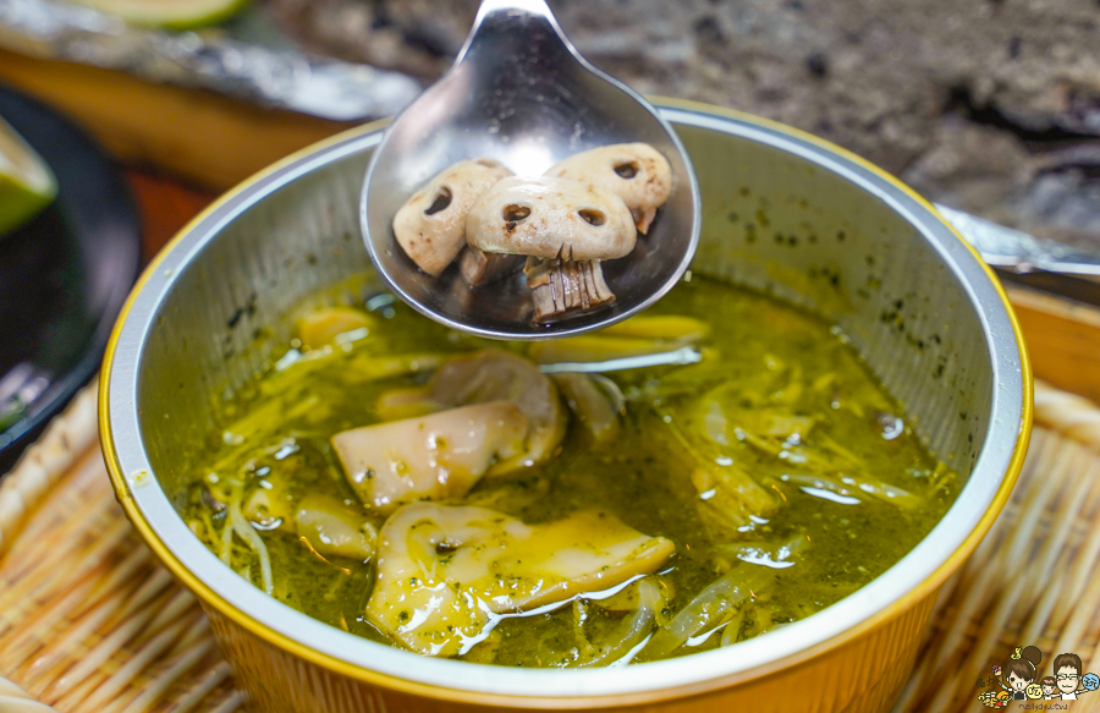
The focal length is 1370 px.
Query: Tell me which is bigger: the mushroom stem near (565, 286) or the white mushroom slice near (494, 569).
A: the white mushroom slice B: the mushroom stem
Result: A
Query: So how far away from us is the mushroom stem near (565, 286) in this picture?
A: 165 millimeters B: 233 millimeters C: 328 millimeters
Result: B
